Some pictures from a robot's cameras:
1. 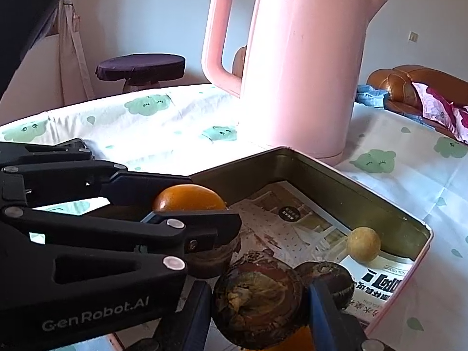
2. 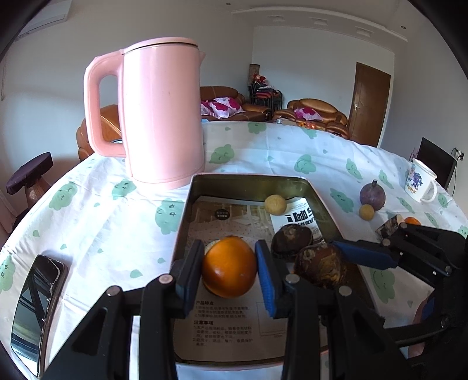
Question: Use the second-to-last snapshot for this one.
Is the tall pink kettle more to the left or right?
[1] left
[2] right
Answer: 2

